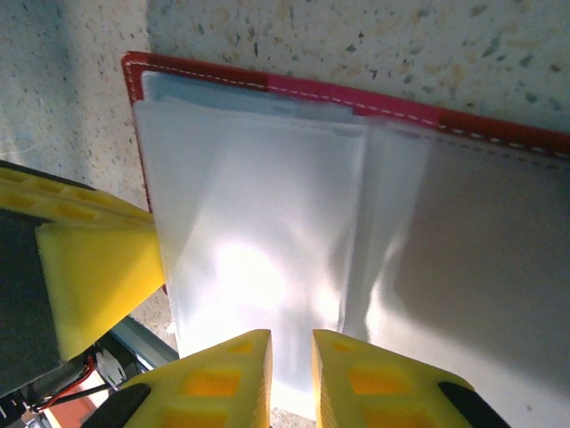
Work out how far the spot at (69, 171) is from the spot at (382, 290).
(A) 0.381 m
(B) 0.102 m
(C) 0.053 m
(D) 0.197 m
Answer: (D) 0.197 m
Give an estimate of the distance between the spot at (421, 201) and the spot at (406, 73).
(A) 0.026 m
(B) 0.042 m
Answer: (A) 0.026 m
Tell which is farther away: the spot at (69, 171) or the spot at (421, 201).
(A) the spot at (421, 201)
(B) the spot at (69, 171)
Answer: (B) the spot at (69, 171)
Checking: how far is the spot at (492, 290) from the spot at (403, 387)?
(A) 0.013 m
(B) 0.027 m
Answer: (B) 0.027 m
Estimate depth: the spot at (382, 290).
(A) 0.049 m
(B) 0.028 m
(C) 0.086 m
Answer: (C) 0.086 m
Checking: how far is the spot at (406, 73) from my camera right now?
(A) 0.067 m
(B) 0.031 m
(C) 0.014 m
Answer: (A) 0.067 m
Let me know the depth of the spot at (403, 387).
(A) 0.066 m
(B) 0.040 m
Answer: (A) 0.066 m
